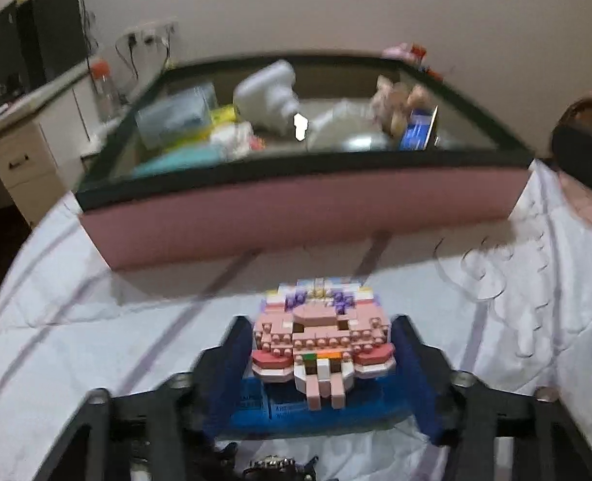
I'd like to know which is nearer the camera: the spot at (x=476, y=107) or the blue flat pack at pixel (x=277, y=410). The blue flat pack at pixel (x=277, y=410).
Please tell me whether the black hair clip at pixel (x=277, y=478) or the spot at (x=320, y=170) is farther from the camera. The spot at (x=320, y=170).
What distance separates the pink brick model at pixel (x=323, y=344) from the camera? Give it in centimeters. Roughly 9.4 centimetres.
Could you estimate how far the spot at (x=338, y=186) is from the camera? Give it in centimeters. Roughly 14.3 centimetres.
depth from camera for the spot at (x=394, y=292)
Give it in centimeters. Roughly 14.6 centimetres.
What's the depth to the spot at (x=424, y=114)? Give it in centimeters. Roughly 20.0 centimetres.
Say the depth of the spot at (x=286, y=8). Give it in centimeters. Roughly 90.6 centimetres.
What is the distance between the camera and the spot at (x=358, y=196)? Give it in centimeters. Roughly 15.0 centimetres.
